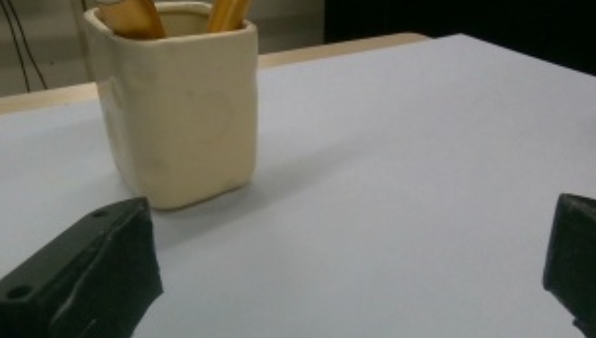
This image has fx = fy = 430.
the spot at pixel (77,75) to the spot at pixel (425,174) depth separation: 1051 mm
camera range to the spot at pixel (280,147): 350 mm
camera range to the spot at pixel (473,288): 230 mm
estimated depth of the cup at pixel (178,108): 233 mm
est. distance the spot at pixel (77,75) to the cup at pixel (178,108): 1340 mm
the spot at pixel (460,57) depth (from camera): 595 mm
